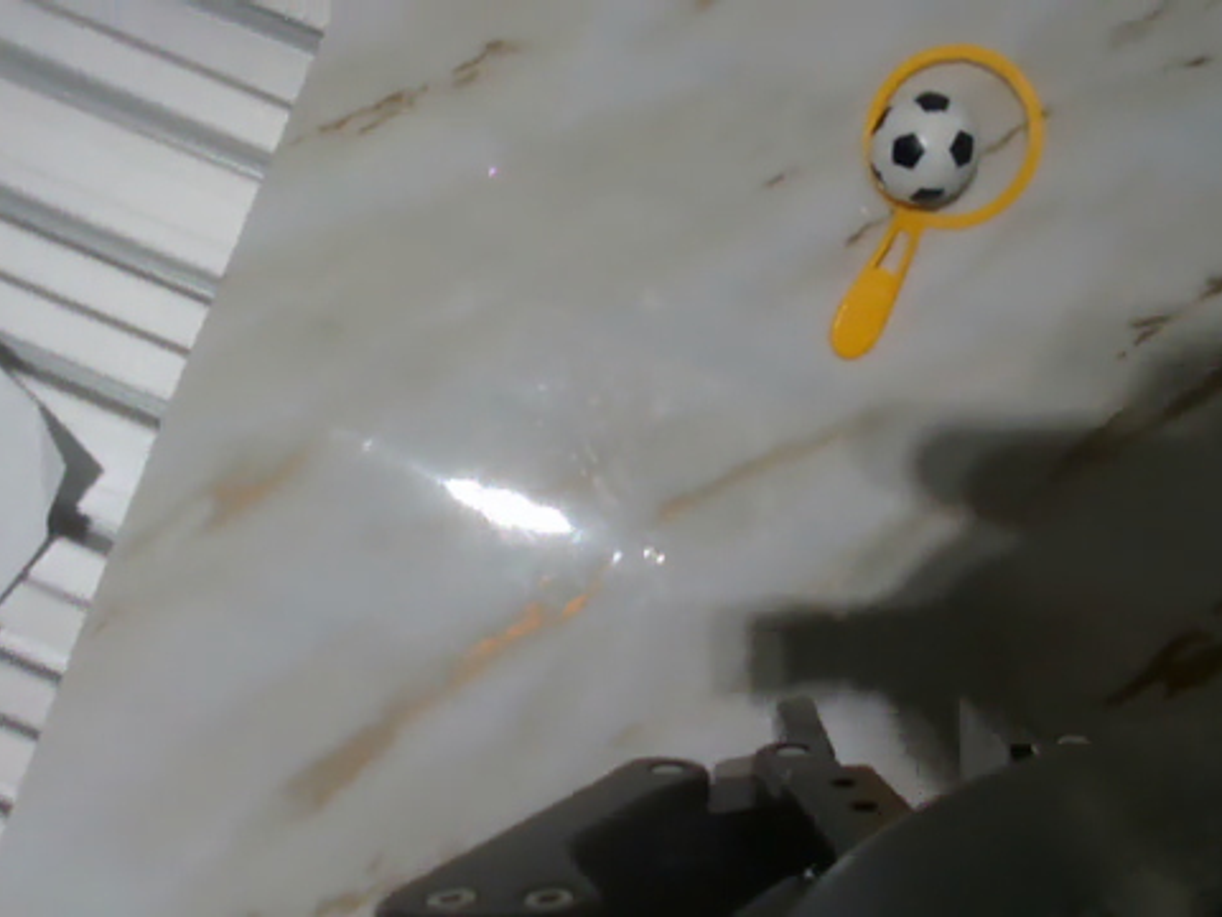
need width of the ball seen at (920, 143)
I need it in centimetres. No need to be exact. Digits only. 3
